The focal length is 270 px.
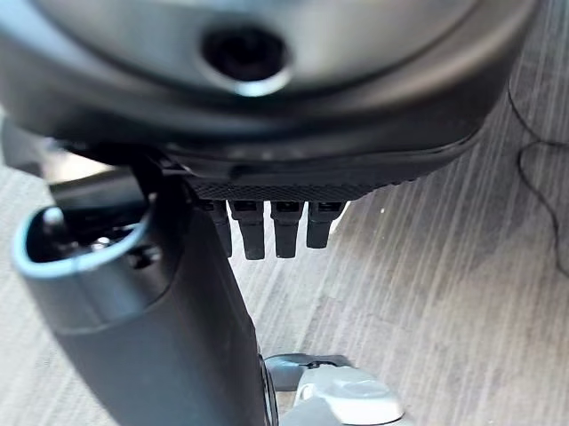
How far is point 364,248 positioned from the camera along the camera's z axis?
625 millimetres

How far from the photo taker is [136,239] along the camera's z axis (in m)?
0.050

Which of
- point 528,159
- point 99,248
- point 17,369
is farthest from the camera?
point 528,159

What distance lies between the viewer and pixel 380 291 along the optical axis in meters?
0.602

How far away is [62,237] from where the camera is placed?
0.183ft

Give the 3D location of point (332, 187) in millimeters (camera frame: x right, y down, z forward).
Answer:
(16, -11, 86)

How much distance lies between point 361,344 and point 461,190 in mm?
457

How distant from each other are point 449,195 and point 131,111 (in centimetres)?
76.7

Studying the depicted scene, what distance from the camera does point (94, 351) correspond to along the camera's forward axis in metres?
0.055

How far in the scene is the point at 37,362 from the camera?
526mm

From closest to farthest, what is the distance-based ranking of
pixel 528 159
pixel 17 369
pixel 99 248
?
pixel 99 248 < pixel 17 369 < pixel 528 159

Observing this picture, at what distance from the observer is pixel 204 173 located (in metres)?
0.067

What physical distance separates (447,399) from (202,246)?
2.336 feet

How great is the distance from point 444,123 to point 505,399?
2.555ft

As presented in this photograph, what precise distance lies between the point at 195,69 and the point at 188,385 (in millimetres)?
67

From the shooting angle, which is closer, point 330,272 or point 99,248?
point 99,248

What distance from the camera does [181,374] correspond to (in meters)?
0.061

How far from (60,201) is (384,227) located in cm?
65.2

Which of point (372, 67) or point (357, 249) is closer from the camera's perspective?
point (372, 67)

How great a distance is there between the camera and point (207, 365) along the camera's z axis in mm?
64

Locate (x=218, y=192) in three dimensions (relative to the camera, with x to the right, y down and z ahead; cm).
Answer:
(-2.1, -1.0, 8.7)

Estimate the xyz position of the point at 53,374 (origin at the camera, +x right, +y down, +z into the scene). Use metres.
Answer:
(-0.444, 0.295, 0.519)

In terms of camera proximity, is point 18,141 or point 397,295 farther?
point 397,295
